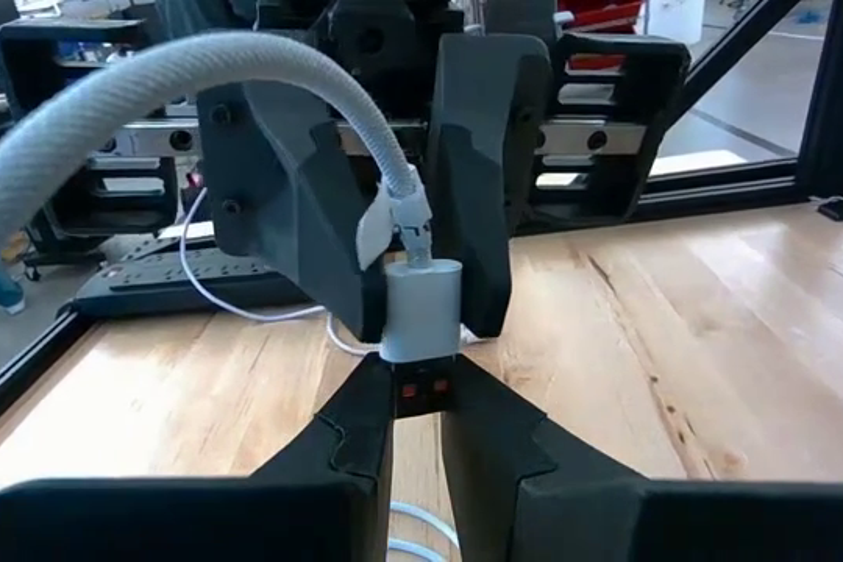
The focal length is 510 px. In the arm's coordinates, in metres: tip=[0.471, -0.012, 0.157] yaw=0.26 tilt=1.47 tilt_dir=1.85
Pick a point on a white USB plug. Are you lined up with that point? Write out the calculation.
White USB plug: at (422, 309)
Where the gripper would land if lowered vertically: (413, 372)
Error right in the image ~ 0.004 m
Error up in the image ~ -0.017 m (as if seen from straight overhead; perspective puts the point's pixel above the landing spot)
Image right, in the arm's axes = (cos(yaw), sin(yaw)) = (cos(0.26), sin(0.26)) = (0.966, 0.257)
Image up, in the arm's axes = (-sin(yaw), cos(yaw)) = (-0.257, 0.966)
Move = error right * image right + error up * image up = 0.004 * (0.966, 0.257) + (-0.017) * (-0.257, 0.966) = (0.008, -0.015) m
New position = tip + move = (0.471, -0.012) + (0.008, -0.015) = (0.479, -0.027) m
Distance to move = sqrt(0.008**2 + (-0.015)**2) = 0.017 m
Lined up (within 0.02 m)? 0.017 < 0.02, so yes
